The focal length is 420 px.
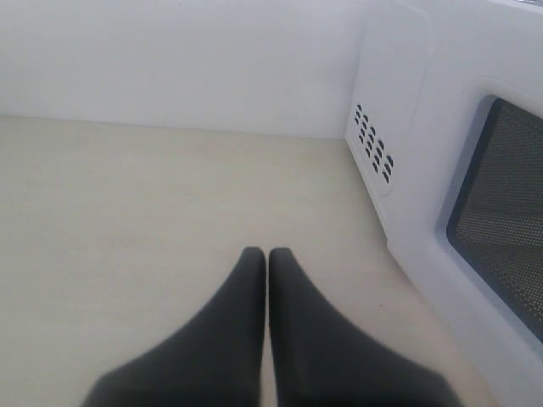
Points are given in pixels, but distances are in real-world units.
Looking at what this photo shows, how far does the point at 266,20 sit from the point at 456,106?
360 mm

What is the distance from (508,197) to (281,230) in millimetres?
238

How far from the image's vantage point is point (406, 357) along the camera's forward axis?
0.335 m

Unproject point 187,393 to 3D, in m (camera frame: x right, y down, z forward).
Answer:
(-0.010, 0.025, 0.050)

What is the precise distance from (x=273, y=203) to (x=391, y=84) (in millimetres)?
197

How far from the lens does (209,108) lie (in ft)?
2.239

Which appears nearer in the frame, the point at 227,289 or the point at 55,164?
the point at 227,289

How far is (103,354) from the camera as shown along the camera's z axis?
12.49 inches

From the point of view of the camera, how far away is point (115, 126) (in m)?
0.691

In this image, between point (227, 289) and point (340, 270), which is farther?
point (340, 270)

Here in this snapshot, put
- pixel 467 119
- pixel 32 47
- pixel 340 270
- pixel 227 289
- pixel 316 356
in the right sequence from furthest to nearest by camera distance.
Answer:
pixel 32 47 → pixel 340 270 → pixel 467 119 → pixel 227 289 → pixel 316 356

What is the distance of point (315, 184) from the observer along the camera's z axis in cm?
57.2

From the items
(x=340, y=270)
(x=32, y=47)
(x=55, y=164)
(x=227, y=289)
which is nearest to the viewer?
(x=227, y=289)

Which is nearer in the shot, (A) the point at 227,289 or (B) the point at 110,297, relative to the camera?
(A) the point at 227,289

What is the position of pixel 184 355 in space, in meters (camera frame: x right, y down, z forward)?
(-0.013, 0.025, 0.062)

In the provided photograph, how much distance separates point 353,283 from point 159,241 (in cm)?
20.3

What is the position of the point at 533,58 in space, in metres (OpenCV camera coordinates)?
(0.158, -0.076, 0.253)

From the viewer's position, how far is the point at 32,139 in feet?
2.066

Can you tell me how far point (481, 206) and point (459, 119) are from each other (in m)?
0.070

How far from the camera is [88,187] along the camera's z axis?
522 millimetres

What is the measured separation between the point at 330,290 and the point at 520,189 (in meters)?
0.184

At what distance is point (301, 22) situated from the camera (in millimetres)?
608

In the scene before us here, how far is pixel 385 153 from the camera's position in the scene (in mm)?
481
